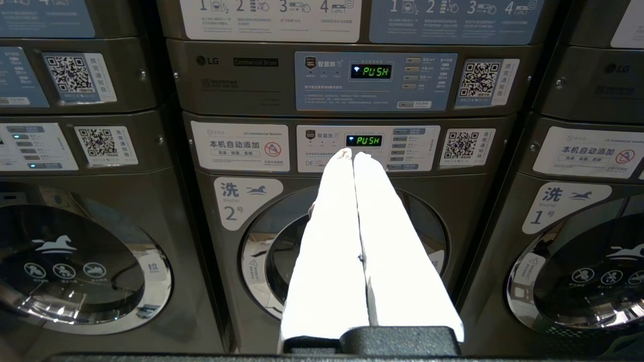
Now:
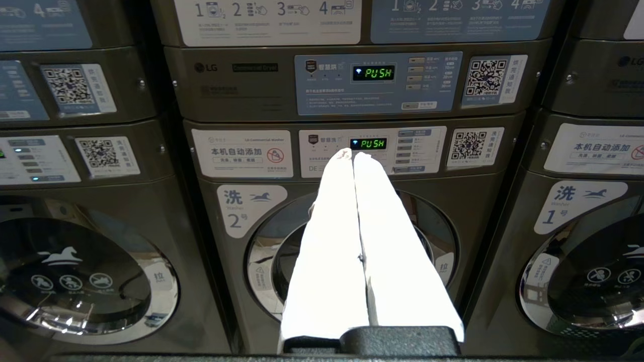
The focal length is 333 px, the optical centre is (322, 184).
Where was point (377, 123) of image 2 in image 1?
[373, 121]
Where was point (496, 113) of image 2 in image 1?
[488, 114]
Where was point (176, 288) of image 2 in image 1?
[169, 280]
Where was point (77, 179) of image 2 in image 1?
[75, 167]
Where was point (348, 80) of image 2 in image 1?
[346, 77]
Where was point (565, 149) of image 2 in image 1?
[554, 151]
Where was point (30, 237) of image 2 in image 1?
[25, 224]
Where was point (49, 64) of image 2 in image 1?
[51, 52]
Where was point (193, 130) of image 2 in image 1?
[192, 122]
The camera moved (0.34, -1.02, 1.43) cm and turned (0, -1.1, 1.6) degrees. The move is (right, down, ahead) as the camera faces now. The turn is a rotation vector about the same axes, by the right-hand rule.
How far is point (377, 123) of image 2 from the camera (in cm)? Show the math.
Match in image 1: (373, 121)
Lens distortion: small
With the camera's turn undone = (373, 121) rotated by (0, 1.1, -1.6) degrees = (378, 119)
Parallax in y = 119 − 123 = -4 px, too small to triangulate
Estimated depth ≈ 60.8 cm
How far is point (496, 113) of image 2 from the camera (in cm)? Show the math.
Match in image 1: (488, 114)
Lens distortion: small
With the camera's turn undone = (488, 114) rotated by (0, 1.1, -1.6) degrees = (494, 109)
Parallax in y = 109 − 113 = -4 px, too small to triangulate
Estimated depth ≈ 61.9 cm
